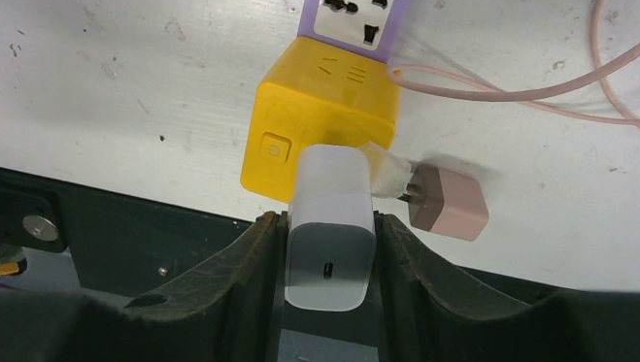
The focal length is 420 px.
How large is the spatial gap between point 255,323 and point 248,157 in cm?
10.3

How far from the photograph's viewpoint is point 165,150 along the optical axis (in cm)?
31.1

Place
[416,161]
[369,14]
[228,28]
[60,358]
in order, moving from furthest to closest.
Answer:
[416,161] → [228,28] → [369,14] → [60,358]

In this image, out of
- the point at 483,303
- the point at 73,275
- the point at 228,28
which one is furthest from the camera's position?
the point at 73,275

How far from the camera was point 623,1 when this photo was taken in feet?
0.679

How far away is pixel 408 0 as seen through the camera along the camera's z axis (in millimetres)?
194

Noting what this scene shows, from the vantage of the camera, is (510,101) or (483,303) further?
(510,101)

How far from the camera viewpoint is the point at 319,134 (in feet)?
0.569

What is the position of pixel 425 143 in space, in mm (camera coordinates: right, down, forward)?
(70, -25, 277)

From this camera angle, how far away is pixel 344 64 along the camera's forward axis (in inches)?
7.73

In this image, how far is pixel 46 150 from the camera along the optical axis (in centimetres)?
32.8

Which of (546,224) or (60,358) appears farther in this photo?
(546,224)

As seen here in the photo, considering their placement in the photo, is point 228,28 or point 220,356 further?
point 228,28

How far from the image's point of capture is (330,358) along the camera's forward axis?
0.450 m

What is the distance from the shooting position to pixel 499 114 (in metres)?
0.256

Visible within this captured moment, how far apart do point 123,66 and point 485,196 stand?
0.259 m

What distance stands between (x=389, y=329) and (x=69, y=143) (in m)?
0.303

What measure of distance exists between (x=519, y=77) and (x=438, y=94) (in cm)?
4.7

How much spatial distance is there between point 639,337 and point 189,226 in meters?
0.353

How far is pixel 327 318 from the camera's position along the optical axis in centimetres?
40.9

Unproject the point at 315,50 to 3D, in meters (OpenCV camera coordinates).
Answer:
(-0.002, -0.062, 0.199)

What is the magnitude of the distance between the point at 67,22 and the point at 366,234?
0.243 meters

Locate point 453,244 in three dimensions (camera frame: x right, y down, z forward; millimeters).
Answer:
(105, 49, 329)
